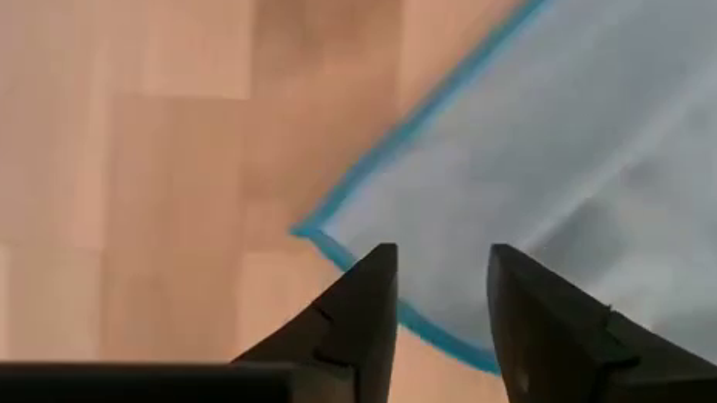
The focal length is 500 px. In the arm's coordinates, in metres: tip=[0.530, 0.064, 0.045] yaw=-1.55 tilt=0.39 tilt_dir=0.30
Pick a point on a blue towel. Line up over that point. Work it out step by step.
Blue towel: pixel (643, 133)
Spot straight below the gripper: (449, 251)
Offset right in the image: about 0.056 m
Offset up in the image: about 0.034 m
Image right, in the arm's axes = (cos(yaw), sin(yaw)) = (cos(-1.55), sin(-1.55)) = (0.021, -1.000)
Image up, in the arm's axes = (-sin(yaw), cos(yaw)) = (1.000, 0.021)
Move = offset right * image right + offset up * image up = 0.056 * (0.021, -1.000) + 0.034 * (1.000, 0.021) = (0.035, -0.055) m
Goal = tip + move = (0.530, 0.064) + (0.035, -0.055) = (0.565, 0.009) m
Length of the move = sqrt(0.035^2 + (-0.055)^2) = 0.065 m
Lined up before the move (within 0.02 m)? 0.065 >= 0.02, so no
